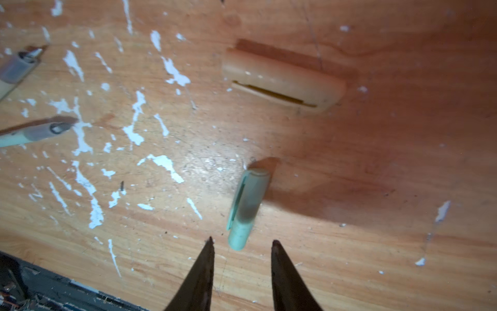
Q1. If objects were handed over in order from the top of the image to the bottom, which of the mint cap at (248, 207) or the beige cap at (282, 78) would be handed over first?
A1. the beige cap

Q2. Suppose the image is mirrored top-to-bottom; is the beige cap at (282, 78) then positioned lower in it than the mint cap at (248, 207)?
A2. yes

